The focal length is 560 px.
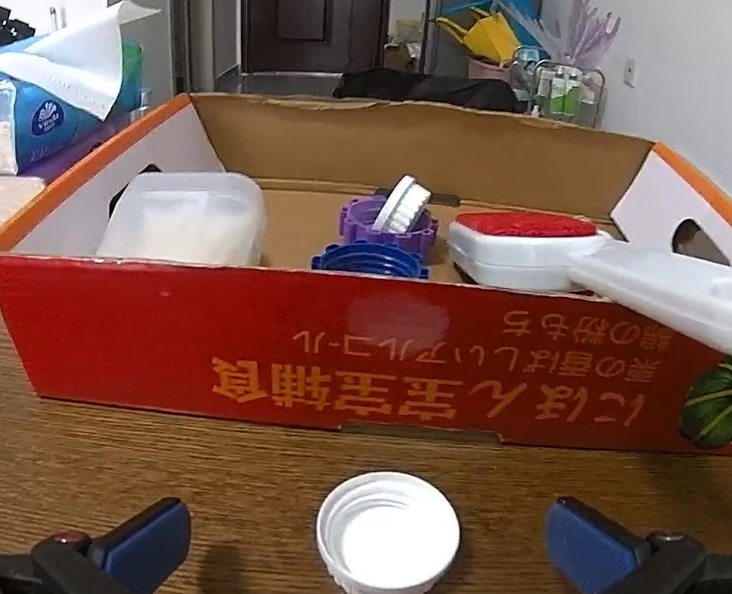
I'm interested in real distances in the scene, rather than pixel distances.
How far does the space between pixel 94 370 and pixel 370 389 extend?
0.104 metres

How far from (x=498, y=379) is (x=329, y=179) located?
24.0cm

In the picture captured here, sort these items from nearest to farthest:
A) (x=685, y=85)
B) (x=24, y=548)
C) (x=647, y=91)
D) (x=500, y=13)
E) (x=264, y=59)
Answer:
(x=24, y=548) < (x=685, y=85) < (x=647, y=91) < (x=500, y=13) < (x=264, y=59)

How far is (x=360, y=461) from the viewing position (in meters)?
0.192

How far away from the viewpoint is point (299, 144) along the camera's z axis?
0.370m

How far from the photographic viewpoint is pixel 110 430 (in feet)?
0.639

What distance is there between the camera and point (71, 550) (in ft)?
0.268

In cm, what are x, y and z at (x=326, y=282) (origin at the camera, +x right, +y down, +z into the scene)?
(-1.1, -0.4, 16.3)

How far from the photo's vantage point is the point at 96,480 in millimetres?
175

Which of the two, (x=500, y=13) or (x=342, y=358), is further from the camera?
(x=500, y=13)

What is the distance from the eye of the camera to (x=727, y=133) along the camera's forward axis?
1.010m

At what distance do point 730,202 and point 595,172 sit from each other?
0.391 ft

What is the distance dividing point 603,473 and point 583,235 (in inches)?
3.55

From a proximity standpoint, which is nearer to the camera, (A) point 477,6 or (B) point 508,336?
(B) point 508,336

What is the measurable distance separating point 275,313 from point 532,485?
107 mm

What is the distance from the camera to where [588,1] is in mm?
1836

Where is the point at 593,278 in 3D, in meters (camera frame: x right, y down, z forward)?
(0.073, -0.007, 0.170)

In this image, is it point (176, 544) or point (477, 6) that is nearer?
point (176, 544)

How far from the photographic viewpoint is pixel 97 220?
0.237 metres

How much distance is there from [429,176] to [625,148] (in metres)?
0.139

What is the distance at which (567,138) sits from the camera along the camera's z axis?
0.353 metres

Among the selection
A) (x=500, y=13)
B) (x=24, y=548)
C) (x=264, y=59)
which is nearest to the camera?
(x=24, y=548)

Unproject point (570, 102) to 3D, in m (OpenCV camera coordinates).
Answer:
(0.635, -0.629, 1.620)
